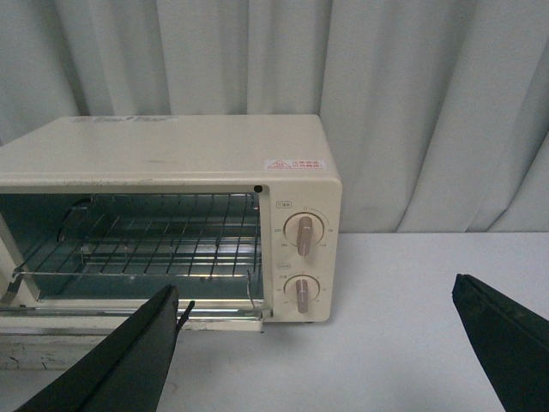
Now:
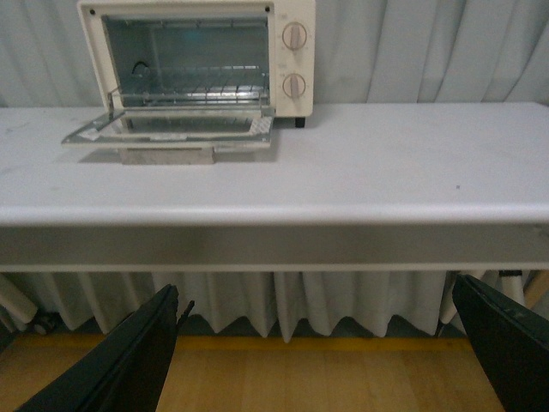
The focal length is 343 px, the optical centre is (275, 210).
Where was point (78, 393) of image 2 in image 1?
on the gripper
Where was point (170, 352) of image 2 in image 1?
on the gripper
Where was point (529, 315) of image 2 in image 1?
on the gripper
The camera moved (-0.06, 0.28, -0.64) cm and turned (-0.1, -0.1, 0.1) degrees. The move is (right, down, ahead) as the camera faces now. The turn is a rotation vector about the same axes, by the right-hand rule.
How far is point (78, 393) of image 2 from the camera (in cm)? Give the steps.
In image 1: it moves with the camera, so can't triangulate
Estimated depth ≈ 6.2 cm
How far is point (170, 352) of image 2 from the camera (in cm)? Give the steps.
In image 1: it moves with the camera, so can't triangulate
Estimated depth ≈ 9.3 cm
